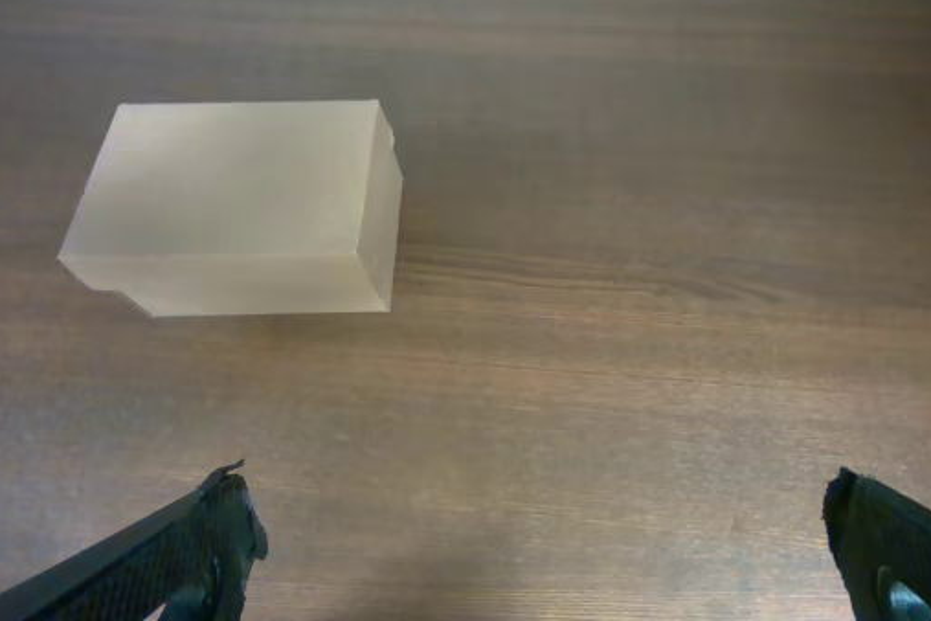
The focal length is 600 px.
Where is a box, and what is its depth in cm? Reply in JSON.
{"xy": [237, 215], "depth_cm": 39.6}
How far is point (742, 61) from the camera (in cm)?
62.1
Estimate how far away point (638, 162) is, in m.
0.557
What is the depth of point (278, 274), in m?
0.410
